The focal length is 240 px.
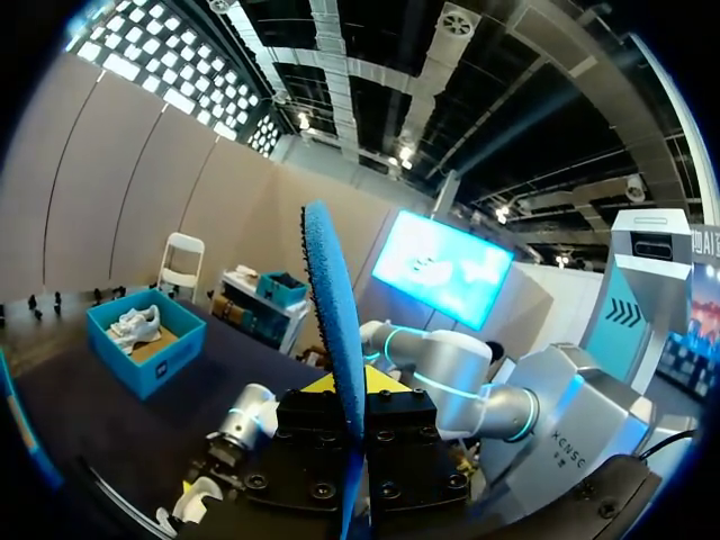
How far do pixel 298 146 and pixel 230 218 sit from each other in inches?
234.25

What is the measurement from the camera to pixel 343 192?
2.363 m

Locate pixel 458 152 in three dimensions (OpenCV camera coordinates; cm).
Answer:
(247.1, -303.7, 493.5)

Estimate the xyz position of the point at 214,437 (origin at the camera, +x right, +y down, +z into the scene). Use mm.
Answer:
(-337, 378, 384)

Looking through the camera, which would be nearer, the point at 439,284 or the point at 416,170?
the point at 439,284

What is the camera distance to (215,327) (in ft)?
3.130

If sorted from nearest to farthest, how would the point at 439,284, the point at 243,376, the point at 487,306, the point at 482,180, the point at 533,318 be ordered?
the point at 243,376 < the point at 487,306 < the point at 439,284 < the point at 533,318 < the point at 482,180

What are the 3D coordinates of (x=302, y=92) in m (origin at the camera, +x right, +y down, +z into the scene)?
(-1.568, -5.108, 5.074)

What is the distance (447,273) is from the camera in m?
1.756

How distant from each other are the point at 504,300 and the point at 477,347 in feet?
7.123

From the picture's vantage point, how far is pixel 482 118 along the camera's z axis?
343.0cm

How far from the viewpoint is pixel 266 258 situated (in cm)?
258.2

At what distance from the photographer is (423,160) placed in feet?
20.378

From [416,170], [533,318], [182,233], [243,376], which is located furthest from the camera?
[416,170]

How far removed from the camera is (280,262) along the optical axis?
8.352ft

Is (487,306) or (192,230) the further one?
(192,230)

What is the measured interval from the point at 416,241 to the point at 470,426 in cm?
171.8

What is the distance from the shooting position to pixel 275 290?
1.731 metres

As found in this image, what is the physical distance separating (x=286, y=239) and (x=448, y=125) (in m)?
4.481

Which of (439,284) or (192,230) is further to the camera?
(192,230)

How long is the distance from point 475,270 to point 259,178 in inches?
98.51

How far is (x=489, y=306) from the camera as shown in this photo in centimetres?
155.4

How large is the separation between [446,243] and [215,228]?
2.370 meters
